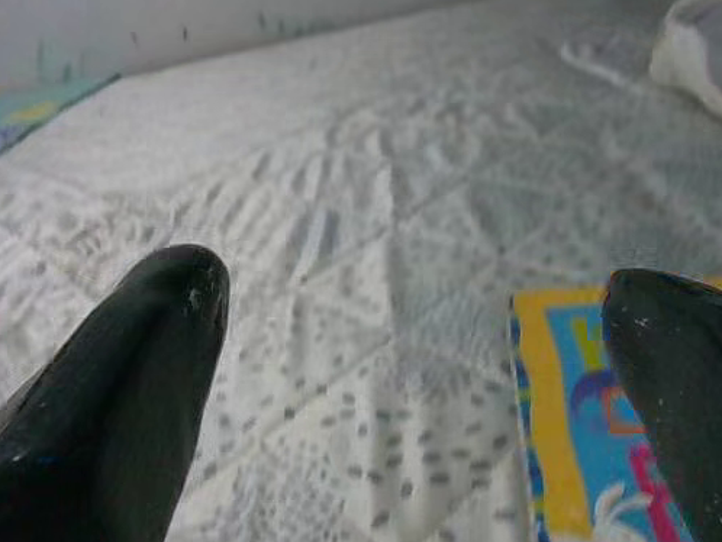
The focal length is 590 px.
(1) How much farther than the surface at (696, 270) is the surface at (634, 138) from the camera?
Solution: 17.5 centimeters
(2) Find the depth of the surface at (64, 154).
Solution: 90.9 centimeters
(3) What depth does the camera see the surface at (647, 128) at?
Solution: 53.1 centimeters
